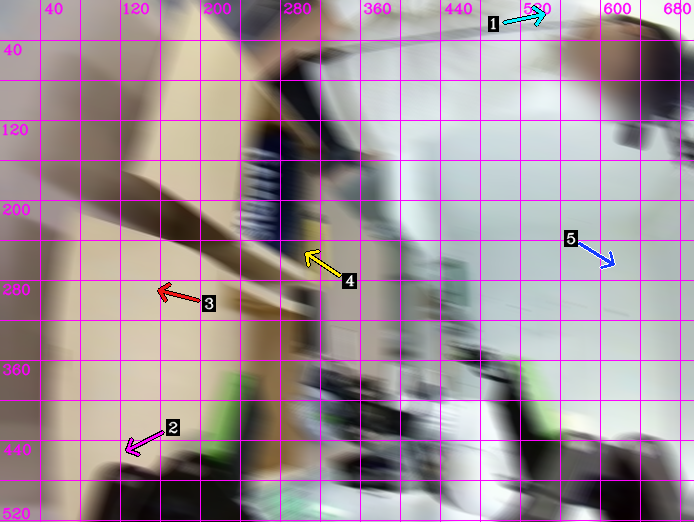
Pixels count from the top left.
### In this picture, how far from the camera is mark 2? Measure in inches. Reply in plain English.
Relative to the camera, mark 2 sits at a depth of 11.4 in.

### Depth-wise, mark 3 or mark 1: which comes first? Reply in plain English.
Between mark 1 and mark 3, the nearer to the camera turns out to be mark 3.

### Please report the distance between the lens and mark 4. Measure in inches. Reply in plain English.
Relative to the camera, mark 4 sits at a depth of 26.0 in.

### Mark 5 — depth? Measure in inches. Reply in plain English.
Along the camera's viewing axis, mark 5 is 126.4 in out.

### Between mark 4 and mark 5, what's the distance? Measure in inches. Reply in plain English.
The segment joining mark 4 and mark 5 has a length of 136.6 in.

